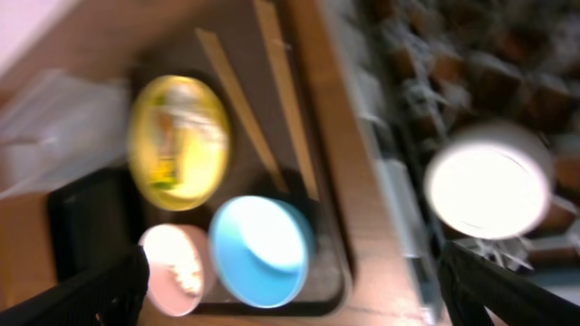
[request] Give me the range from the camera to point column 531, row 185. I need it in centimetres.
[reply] 14.9 cm
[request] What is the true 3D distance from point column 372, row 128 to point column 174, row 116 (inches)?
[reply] 11.7 in
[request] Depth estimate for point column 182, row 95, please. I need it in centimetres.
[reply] 38.8 cm
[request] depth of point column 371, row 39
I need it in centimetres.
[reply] 26.5 cm
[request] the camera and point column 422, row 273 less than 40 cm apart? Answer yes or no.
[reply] yes
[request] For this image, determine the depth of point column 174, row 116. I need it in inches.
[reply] 15.8 in
